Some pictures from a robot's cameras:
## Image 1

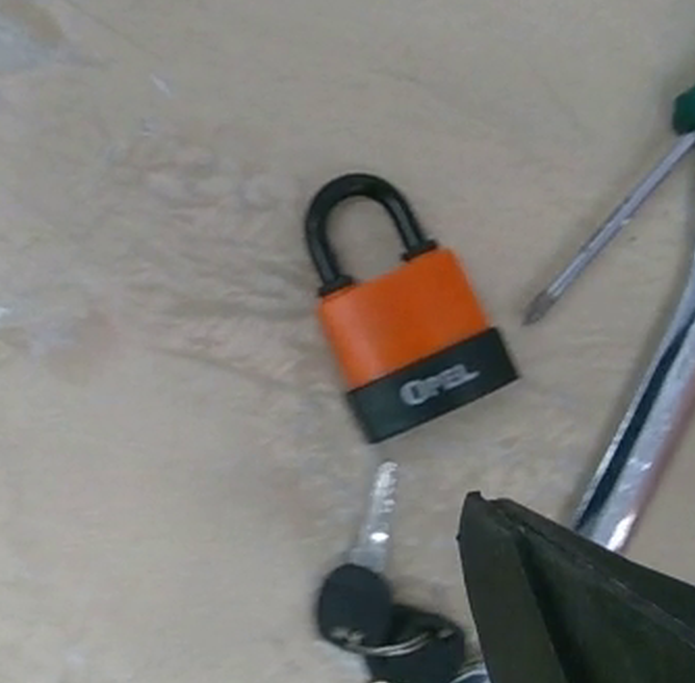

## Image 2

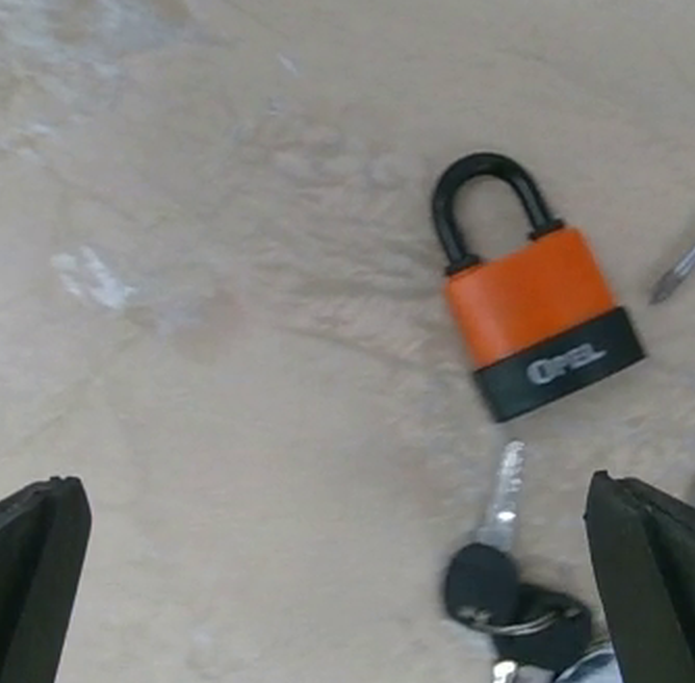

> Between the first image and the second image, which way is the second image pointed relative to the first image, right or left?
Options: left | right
left
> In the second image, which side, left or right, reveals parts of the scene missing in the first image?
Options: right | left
left
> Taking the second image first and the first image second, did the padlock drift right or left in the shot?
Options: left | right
left
